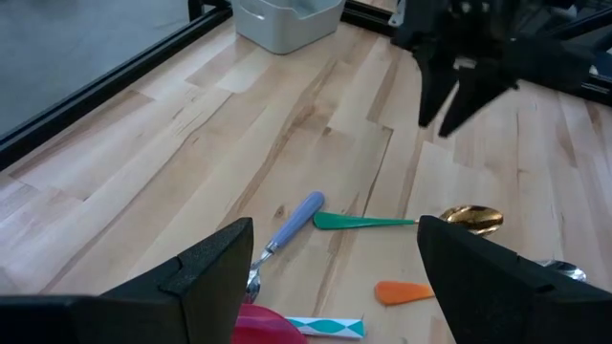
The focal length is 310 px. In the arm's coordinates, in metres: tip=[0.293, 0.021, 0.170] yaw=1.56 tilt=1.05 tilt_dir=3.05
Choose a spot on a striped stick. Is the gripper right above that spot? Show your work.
Striped stick: at (325, 328)
Spot straight below the gripper: (294, 336)
Offset right in the image ≈ 0.027 m
Offset up in the image ≈ 0.010 m
Image right, in the arm's axes = (cos(yaw), sin(yaw)) = (cos(1.56), sin(1.56)) = (0.011, 1.000)
Image up, in the arm's axes = (-sin(yaw), cos(yaw)) = (-1.000, 0.011)
Move = offset right × image right + offset up × image up = 0.027 × (0.011, 1.000) + 0.010 × (-1.000, 0.011) = (-0.010, 0.027) m
New position = tip + move = (0.293, 0.021) + (-0.010, 0.027) = (0.283, 0.048) m
Distance to move = √((-0.010)² + 0.027²) = 0.029 m
Lined up (within 0.02 m)? 0.029 ≥ 0.02, so no
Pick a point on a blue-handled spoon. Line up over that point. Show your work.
Blue-handled spoon: at (291, 222)
Spot straight below the gripper: (294, 336)
Offset right in the image ≈ -0.005 m
Offset up in the image ≈ 0.109 m
Image right, in the arm's axes = (cos(yaw), sin(yaw)) = (cos(1.56), sin(1.56)) = (0.011, 1.000)
Image up, in the arm's axes = (-sin(yaw), cos(yaw)) = (-1.000, 0.011)
Move = offset right × image right + offset up × image up = -0.005 × (0.011, 1.000) + 0.109 × (-1.000, 0.011) = (-0.109, -0.004) m
New position = tip + move = (0.293, 0.021) + (-0.109, -0.004) = (0.184, 0.017) m
Distance to move = √((-0.109)² + (-0.004)²) = 0.109 m
Lined up before the move (within 0.02 m)? 0.109 ≥ 0.02, so no
